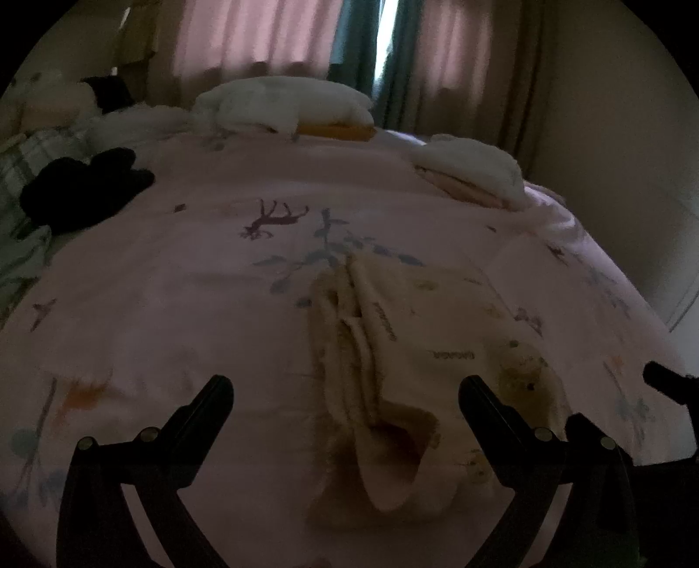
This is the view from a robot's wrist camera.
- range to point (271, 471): 12.9 cm
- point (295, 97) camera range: 55.9 cm
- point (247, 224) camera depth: 36.2 cm
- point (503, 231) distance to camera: 48.6 cm
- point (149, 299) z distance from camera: 21.9 cm
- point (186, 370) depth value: 17.1 cm
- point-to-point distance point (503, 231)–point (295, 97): 60.7 cm
